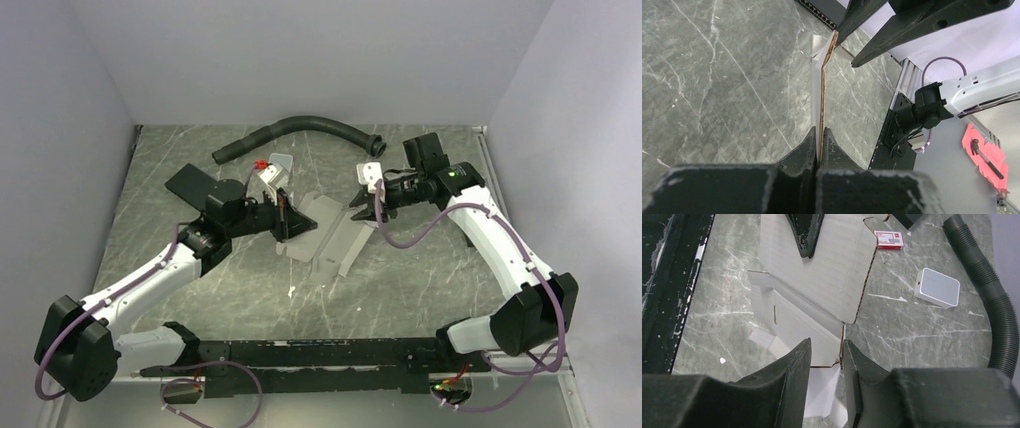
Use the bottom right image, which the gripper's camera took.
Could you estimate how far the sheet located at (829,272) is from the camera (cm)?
15.8 cm.
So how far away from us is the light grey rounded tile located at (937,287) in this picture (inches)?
17.6 in.
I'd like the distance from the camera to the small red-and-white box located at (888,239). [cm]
44.9 cm.
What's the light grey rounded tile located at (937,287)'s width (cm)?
7.4 cm.
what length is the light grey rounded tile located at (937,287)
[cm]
10.9 cm.
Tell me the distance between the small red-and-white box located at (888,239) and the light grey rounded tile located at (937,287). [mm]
159 mm.
